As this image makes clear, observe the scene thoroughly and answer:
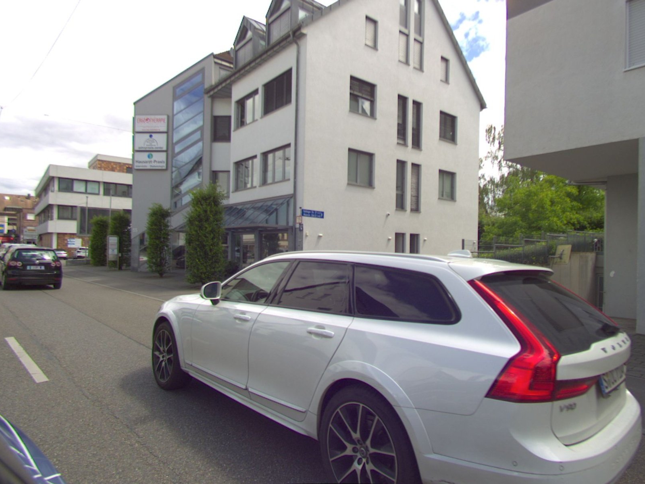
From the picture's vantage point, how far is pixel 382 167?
19206 mm

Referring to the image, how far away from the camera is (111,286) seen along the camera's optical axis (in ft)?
57.2

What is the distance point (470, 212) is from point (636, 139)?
1644 cm

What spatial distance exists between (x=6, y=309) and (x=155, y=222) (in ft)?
36.8

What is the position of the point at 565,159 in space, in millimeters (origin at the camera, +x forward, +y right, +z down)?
(9383, 5826, -1926)

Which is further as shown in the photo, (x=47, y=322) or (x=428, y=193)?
(x=428, y=193)

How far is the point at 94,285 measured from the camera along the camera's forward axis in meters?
18.4

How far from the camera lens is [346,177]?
700 inches

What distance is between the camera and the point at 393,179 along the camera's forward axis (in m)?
19.7

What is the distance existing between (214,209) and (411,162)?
1027cm

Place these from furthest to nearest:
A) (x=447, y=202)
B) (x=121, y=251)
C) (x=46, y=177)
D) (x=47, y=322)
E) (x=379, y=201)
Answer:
(x=46, y=177) > (x=121, y=251) > (x=447, y=202) > (x=379, y=201) > (x=47, y=322)

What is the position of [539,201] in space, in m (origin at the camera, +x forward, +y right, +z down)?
(28.38, 15.66, -2.85)

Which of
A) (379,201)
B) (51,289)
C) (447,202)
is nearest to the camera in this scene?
(51,289)

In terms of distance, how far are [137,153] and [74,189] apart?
39.4 metres

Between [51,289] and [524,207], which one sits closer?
[51,289]

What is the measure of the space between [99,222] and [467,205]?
91.8 ft

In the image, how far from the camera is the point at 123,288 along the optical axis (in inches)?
654

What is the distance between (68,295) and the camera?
1368 centimetres

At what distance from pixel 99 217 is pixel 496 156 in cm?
4701

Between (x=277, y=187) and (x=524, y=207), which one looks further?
(x=524, y=207)

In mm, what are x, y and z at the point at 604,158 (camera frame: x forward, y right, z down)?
(9196, 6655, -1915)

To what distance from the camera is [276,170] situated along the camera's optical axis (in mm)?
18727

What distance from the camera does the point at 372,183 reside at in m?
19.0
